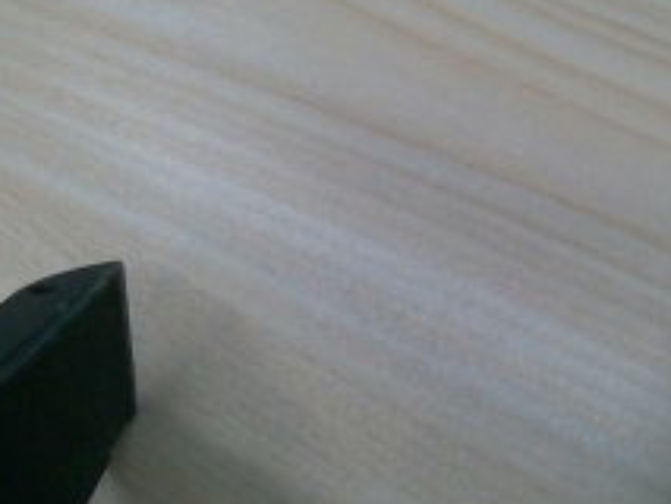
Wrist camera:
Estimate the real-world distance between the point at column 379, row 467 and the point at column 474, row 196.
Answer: 0.046 metres
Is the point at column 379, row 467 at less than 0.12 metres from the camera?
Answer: Yes
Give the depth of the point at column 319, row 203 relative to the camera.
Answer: 0.113 metres
